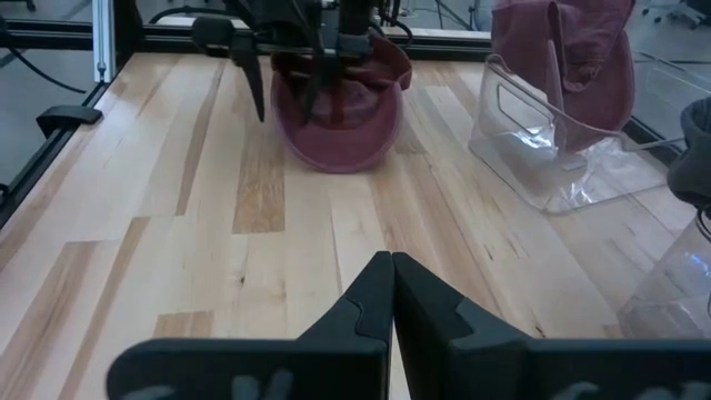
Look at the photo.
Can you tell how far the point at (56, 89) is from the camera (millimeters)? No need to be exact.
468 mm
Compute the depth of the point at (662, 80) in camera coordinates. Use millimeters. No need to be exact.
457 mm
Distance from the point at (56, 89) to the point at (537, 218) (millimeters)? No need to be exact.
611 mm
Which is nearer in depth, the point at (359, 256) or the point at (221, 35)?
the point at (359, 256)
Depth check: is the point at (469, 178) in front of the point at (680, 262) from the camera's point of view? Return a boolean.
false
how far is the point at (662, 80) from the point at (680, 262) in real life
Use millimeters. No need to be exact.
336 mm
